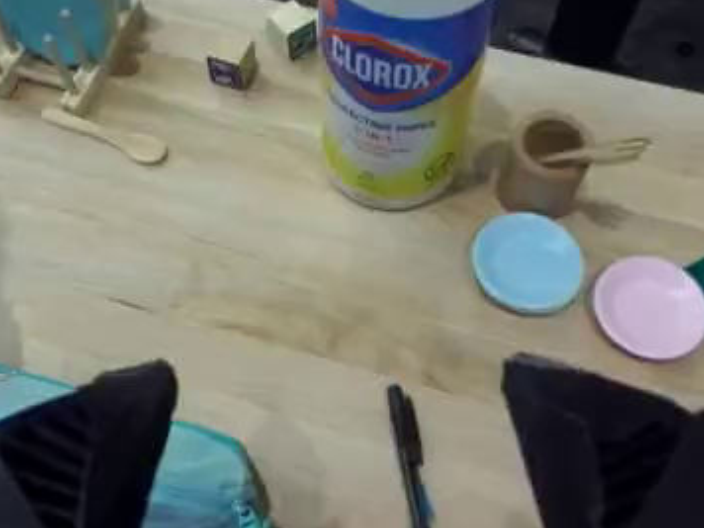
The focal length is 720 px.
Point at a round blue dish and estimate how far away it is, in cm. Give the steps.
Pixel: (527, 254)
Opposite edges: (473, 263), (582, 263)
Size in the image = 582 − 473 = 109 px
Real size ≈ 7.7 cm
Distance from the camera = focal length × real size / size in the image = 720 × 7.7 / 109 = 50.9 cm
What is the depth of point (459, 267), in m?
0.53
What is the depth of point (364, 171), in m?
0.51
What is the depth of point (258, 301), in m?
0.52
